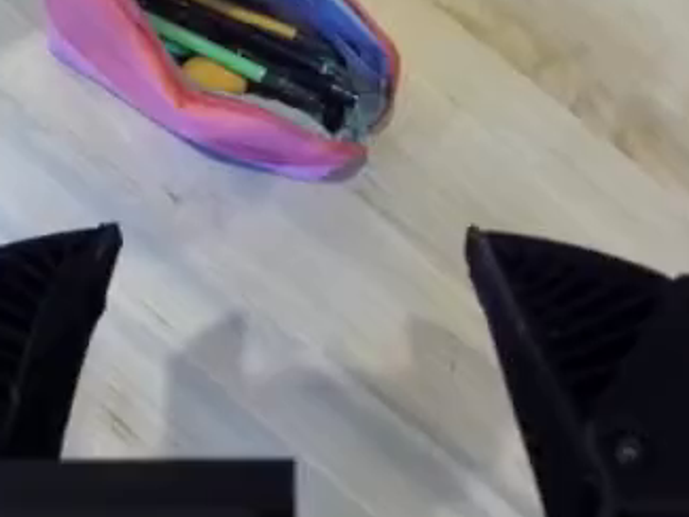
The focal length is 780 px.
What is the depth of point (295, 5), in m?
0.453
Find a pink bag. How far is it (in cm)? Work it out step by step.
Position in the image: (102, 39)
Edges: (48, 2), (392, 94)
Size in pixels = sqrt((392 - 48)^2 + (94 - 2)^2) = 356 px
Physical size: about 21.2 cm
Depth = focal length * physical size / size in pixels = 780 * 21.2 / 356 = 46.4 cm
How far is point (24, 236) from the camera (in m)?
0.483
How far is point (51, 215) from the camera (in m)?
0.487
